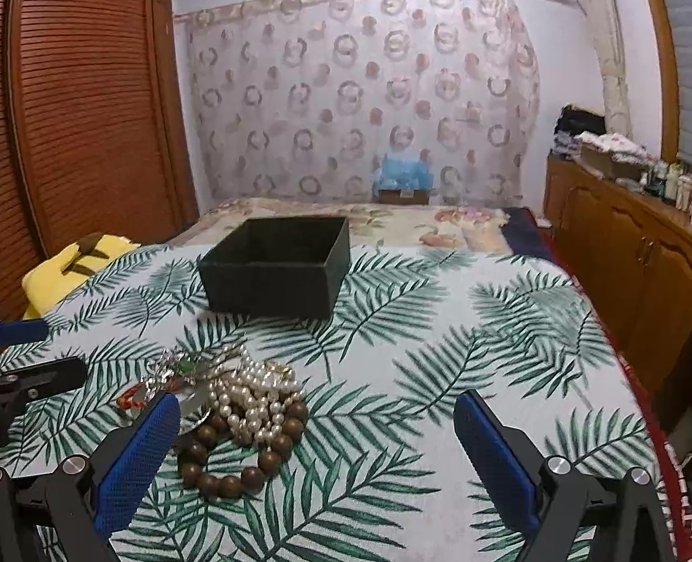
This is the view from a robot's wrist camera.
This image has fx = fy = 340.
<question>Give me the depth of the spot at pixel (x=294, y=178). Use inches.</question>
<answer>87.2 in</answer>
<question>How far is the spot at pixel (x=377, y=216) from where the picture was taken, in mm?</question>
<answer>1373 mm</answer>
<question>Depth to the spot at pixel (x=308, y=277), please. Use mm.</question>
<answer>285 mm</answer>
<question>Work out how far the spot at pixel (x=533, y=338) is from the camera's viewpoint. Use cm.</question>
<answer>26.6 cm</answer>
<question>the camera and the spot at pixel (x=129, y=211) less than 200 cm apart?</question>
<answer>Yep</answer>
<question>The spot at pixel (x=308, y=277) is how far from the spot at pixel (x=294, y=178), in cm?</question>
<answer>207.5 cm</answer>
